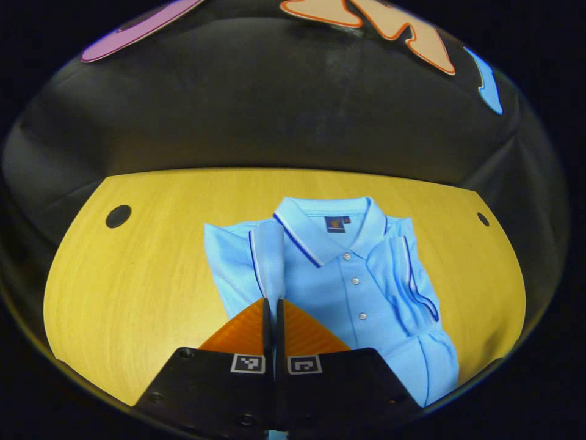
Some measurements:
Input: What's the distance to the surface at column 284, row 90 from the camera position? (Unit: cm)
Output: 21.1
Input: With the surface at column 183, row 342 as zero, what's the depth of the surface at column 299, row 241? (Unit: cm)
Output: 10.0
Input: Which is the more faraway one, the surface at column 400, row 208 or the surface at column 147, row 210?
Output: surface at column 400, row 208
Input: How far is the surface at column 412, row 252 from where the picture was taken? (Unit: cm)
Output: 22.7
Input: Tell me how far it is between the surface at column 284, row 90 and the surface at column 183, row 342. (Unit: cm)
Output: 36.2
